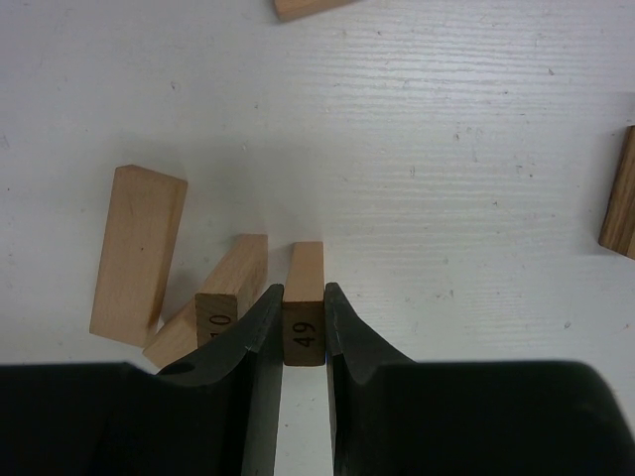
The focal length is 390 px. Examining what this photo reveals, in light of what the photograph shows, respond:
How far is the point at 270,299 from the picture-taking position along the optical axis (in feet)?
0.40

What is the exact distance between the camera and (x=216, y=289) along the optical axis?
13.3 centimetres

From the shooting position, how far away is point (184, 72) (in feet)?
0.59

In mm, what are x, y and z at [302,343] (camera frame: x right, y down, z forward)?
(-6, 35, 134)

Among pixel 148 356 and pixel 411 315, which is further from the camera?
pixel 411 315

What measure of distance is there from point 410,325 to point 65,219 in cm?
18.8

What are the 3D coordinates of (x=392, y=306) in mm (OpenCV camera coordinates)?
(39, 35, 211)

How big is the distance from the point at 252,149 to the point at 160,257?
6.9cm

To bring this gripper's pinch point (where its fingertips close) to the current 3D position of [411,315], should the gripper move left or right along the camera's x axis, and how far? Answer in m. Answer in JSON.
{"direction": "right", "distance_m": 0.055}

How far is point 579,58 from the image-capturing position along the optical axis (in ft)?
0.58

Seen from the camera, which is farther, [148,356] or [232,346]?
[148,356]

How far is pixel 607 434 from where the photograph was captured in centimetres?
3.0

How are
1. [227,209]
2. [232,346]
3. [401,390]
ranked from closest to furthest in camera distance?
1. [401,390]
2. [232,346]
3. [227,209]

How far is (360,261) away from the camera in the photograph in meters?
0.20

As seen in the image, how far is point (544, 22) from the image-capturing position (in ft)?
0.56

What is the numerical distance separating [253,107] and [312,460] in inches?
8.16

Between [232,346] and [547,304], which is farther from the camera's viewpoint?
[547,304]

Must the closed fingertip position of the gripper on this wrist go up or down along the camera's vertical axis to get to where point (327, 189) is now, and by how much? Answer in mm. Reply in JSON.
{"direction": "up", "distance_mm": 44}

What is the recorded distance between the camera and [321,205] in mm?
196

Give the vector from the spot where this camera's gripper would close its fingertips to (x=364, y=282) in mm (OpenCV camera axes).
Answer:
(29, 3, 58)

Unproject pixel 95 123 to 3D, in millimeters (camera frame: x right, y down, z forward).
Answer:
(-107, -56, 185)

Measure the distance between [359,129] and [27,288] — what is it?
0.638ft

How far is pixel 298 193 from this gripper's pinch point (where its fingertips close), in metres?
0.06

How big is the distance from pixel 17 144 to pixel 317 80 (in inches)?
5.85

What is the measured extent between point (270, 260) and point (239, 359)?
0.13 metres

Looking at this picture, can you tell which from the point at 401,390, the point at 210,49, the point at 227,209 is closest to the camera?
the point at 401,390

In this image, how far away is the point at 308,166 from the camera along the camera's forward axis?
0.624ft
